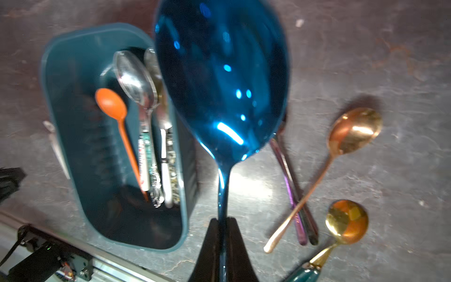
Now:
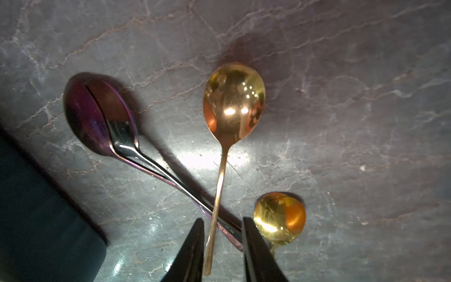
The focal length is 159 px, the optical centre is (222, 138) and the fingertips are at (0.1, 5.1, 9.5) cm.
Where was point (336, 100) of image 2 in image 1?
[416, 150]
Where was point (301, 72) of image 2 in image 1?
[399, 126]
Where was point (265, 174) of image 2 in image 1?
[347, 184]
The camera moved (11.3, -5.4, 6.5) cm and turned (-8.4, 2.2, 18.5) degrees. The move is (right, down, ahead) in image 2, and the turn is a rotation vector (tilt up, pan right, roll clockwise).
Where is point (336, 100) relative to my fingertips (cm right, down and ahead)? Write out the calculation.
In image 1: (416, 150)
Lens distortion: small
With the camera's turn undone = (416, 150) rotated by (8.4, -2.2, -18.5) degrees = (397, 67)
Shift in x = 397 - 336 = 61 px
Pixels from centre = 397 - 222 = 175 px
Depth = (focal length · move right - pixels from centre · move ahead) / shift = (159 · 11.3 - 175 · 6.5) / 61 = (1796.7 - 1137.5) / 61 = 659.2 / 61 = 10.8 cm
Right of the camera ≈ 7.8 cm
Down from the camera ≈ -2.4 cm
Offset = (right, down, depth) - fingertips = (7.8, -2.4, 10.8) - (0.1, 5.1, 9.5) = (7.7, -7.5, 1.3) cm
Would closing now pinch that exact spot? no
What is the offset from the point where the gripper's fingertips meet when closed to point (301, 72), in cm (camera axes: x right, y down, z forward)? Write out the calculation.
In image 1: (399, 126)
Lens distortion: small
With the camera's turn undone = (399, 126) rotated by (8.4, -2.2, -18.5) degrees = (377, 48)
Shift in x = 377 - 301 = 76 px
Pixels from centre = 377 - 222 = 155 px
Depth = (focal length · move right - pixels from centre · move ahead) / shift = (159 · 11.3 - 155 · 6.5) / 76 = (1796.7 - 1007.5) / 76 = 789.2 / 76 = 10.4 cm
Right of the camera ≈ 5.2 cm
Down from the camera ≈ -4.0 cm
Offset = (right, down, depth) - fingertips = (5.2, -4.0, 10.4) - (0.1, 5.1, 9.5) = (5.1, -9.1, 0.9) cm
Would closing now pinch that exact spot? no
